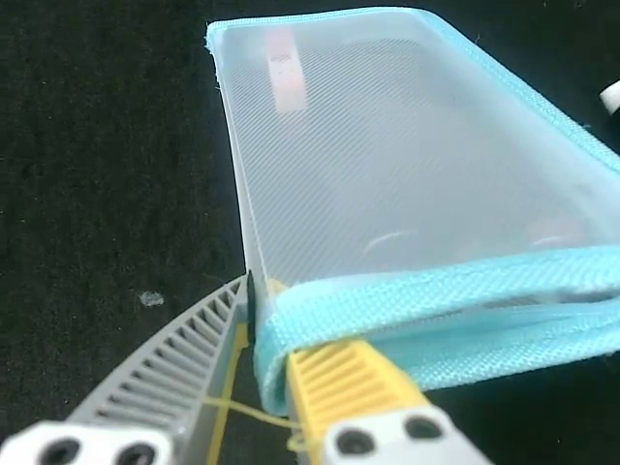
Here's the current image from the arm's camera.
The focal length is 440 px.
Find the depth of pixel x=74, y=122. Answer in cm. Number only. 31.3
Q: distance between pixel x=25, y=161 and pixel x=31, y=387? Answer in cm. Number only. 15.2
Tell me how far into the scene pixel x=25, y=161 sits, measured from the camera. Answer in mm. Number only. 306
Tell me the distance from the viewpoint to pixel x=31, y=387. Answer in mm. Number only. 262
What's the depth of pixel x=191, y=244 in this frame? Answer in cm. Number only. 27.6
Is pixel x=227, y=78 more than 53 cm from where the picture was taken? nope
